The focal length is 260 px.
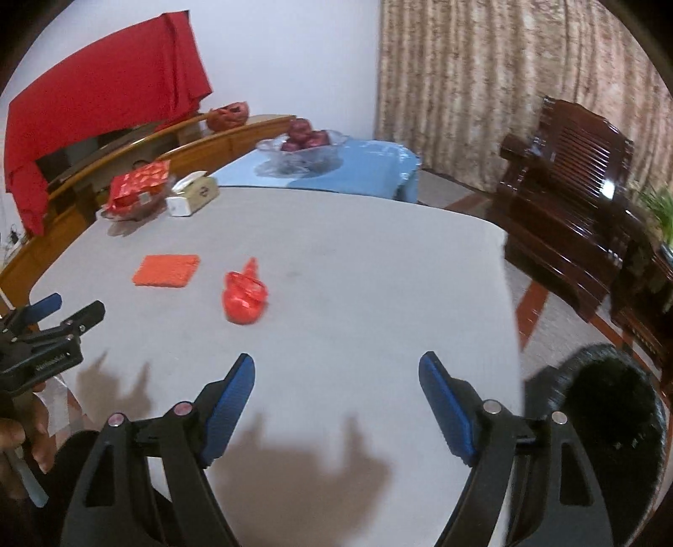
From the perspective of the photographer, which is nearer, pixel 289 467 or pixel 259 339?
pixel 289 467

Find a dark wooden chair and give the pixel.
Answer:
[564, 177]

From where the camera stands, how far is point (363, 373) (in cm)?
25.6

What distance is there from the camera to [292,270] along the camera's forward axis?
37.5 cm

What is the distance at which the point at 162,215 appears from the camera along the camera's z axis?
1.849 feet

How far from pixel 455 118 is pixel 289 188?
1.89m

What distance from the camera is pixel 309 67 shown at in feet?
4.78

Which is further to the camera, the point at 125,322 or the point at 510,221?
the point at 510,221

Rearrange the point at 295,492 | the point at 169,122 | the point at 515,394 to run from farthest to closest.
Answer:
the point at 169,122 > the point at 515,394 > the point at 295,492

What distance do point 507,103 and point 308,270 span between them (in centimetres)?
205.0

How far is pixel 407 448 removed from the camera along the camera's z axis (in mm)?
195

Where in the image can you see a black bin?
(610, 425)

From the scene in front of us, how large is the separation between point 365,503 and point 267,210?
0.52m

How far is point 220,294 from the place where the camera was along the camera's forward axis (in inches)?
13.53

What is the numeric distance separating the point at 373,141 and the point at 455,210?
0.88 meters

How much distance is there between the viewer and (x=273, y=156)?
623 millimetres

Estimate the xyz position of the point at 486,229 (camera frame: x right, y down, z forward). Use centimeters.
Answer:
(30.0, -11.4, 45.0)

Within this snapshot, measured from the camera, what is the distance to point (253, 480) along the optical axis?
17.5 cm

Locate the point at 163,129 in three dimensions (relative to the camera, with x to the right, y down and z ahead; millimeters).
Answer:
(-800, -727, 826)
